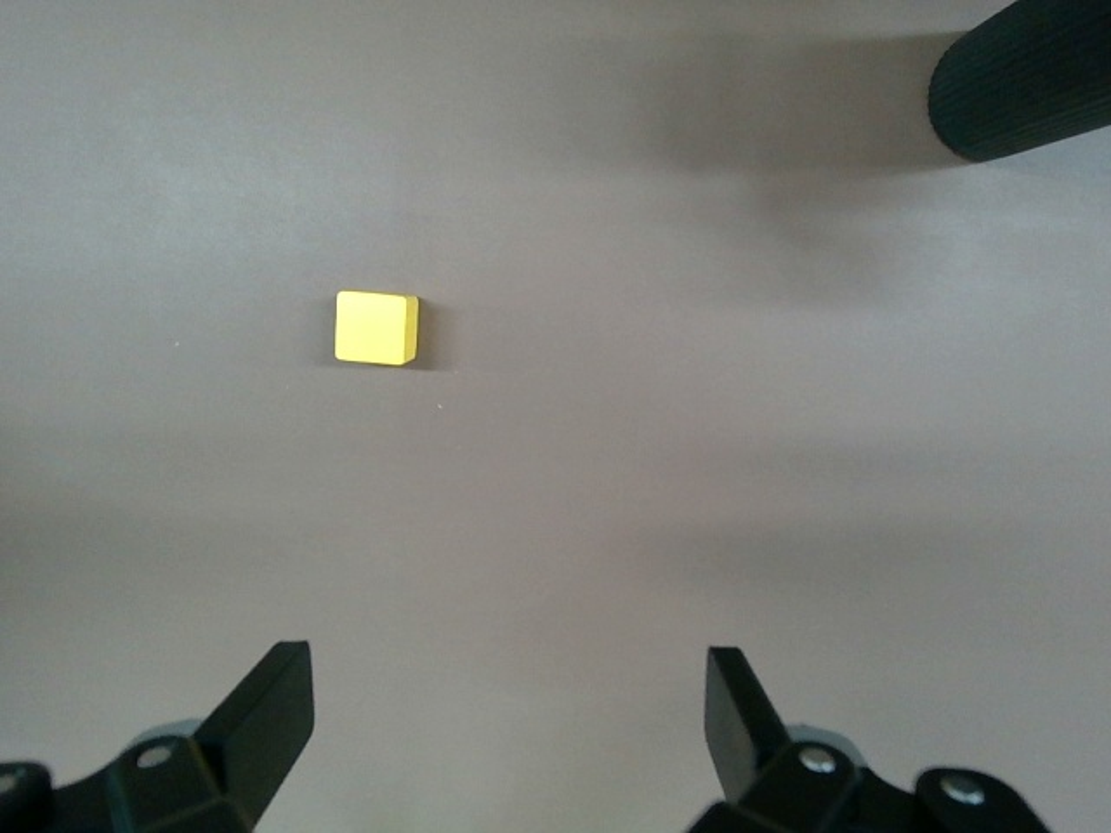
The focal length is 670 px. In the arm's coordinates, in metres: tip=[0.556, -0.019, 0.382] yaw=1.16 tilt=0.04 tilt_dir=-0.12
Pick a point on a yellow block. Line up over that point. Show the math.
Yellow block: pixel (375, 321)
Where the gripper would land: (536, 420)
Error right in the picture: about -0.113 m
Error up in the picture: about 0.081 m
Picture right, in the arm's axes = (cos(yaw), sin(yaw)) = (cos(1.16), sin(1.16)) = (0.399, 0.917)
Picture up, in the arm's axes = (-sin(yaw), cos(yaw)) = (-0.917, 0.399)
Move = error right * picture right + error up * picture up = -0.113 * (0.399, 0.917) + 0.081 * (-0.917, 0.399) = (-0.119, -0.071) m
New position = tip + move = (0.556, -0.019) + (-0.119, -0.071) = (0.437, -0.090) m
Length of the move = sqrt((-0.119)^2 + (-0.071)^2) = 0.139 m
Lined up already (within 0.02 m)? 0.139 >= 0.02, so no
